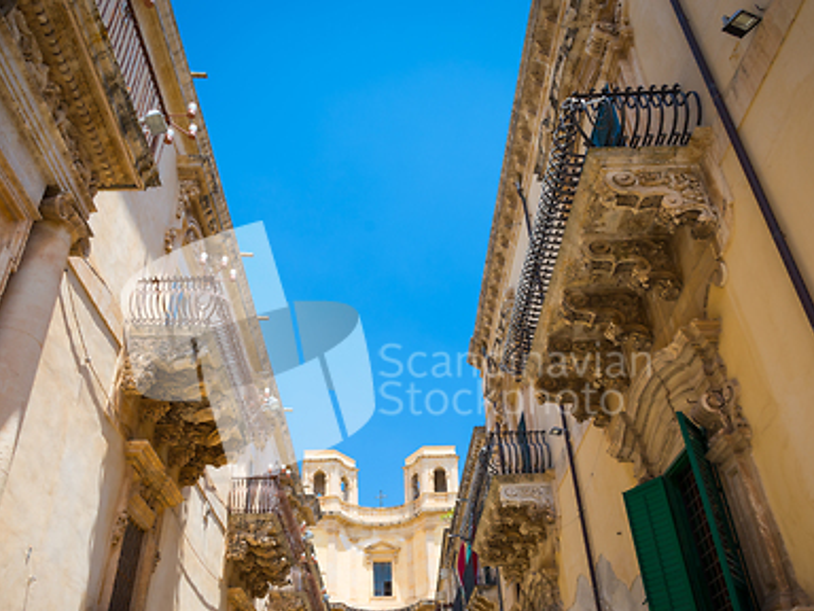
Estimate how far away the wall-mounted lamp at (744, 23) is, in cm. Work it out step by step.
Opposite edges: (722, 20), (761, 20)
Real span ≈ 28.8 cm
Apparent span = 761 - 722 = 39 px
Focal length ≈ 680 px
Distance from the camera = focal length * real span / apparent span = 680 * 28.8 / 39 = 502.2 cm
